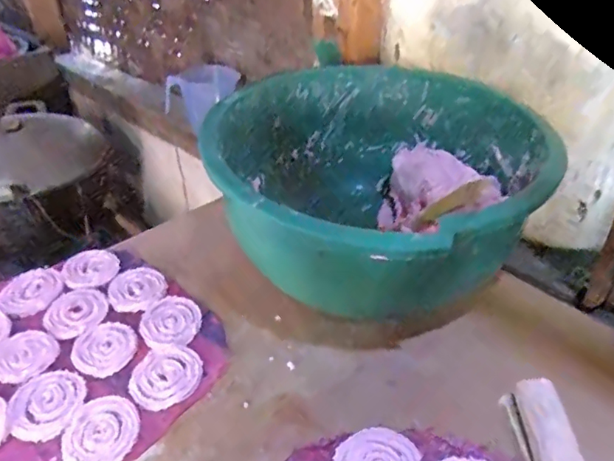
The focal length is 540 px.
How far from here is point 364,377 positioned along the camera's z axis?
0.622 metres

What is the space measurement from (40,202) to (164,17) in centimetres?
59.9

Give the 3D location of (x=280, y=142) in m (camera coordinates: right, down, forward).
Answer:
(-0.043, -0.140, 0.849)

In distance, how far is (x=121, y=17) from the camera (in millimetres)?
1635

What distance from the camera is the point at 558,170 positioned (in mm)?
581

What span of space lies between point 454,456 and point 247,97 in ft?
1.747

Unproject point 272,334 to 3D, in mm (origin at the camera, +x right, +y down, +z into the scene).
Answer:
(-41, 125, 646)

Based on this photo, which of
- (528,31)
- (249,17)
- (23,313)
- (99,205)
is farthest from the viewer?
(99,205)

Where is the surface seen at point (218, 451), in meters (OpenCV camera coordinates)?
(-0.088, 0.218, 0.528)

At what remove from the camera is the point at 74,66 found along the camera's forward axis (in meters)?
2.015

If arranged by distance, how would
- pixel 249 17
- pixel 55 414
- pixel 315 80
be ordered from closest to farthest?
1. pixel 55 414
2. pixel 315 80
3. pixel 249 17

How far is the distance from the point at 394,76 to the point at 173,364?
1.810 ft

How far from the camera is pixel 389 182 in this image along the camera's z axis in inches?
35.82

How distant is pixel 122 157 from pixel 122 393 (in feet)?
3.444

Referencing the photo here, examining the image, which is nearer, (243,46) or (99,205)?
(243,46)

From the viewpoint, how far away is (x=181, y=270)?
30.57 inches

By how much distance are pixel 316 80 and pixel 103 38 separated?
1284mm

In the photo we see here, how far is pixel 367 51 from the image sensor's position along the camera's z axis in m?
0.918

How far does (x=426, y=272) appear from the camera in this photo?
0.515 metres

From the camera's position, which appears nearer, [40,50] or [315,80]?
[315,80]

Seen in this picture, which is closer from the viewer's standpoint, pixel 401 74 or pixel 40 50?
pixel 401 74

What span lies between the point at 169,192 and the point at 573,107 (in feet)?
3.694

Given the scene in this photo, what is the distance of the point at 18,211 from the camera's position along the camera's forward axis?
1.351 metres
